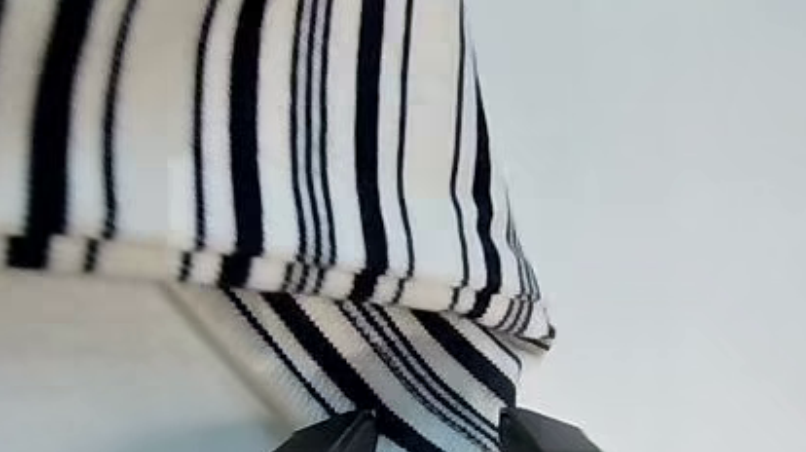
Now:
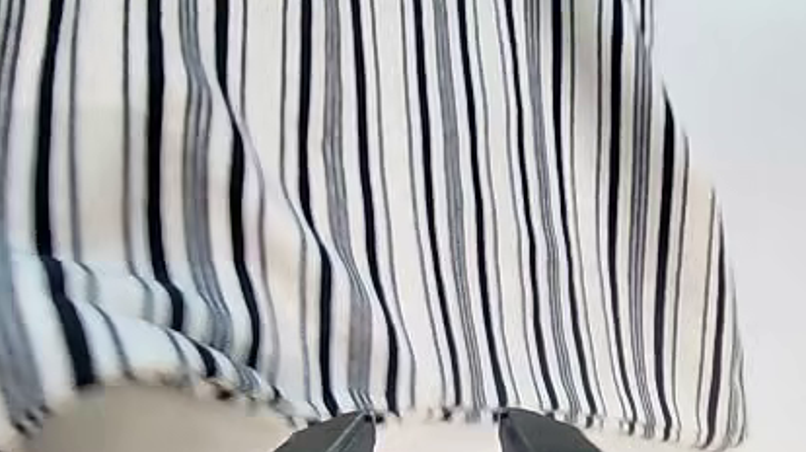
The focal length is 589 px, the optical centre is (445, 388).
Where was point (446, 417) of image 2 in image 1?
moved
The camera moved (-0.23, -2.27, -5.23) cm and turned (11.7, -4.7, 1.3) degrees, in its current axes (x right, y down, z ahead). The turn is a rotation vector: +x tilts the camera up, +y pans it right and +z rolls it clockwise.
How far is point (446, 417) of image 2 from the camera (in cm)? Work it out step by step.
Same point in image 1: it moved, so can't triangulate
Depth by eye ≈ 15.6 cm
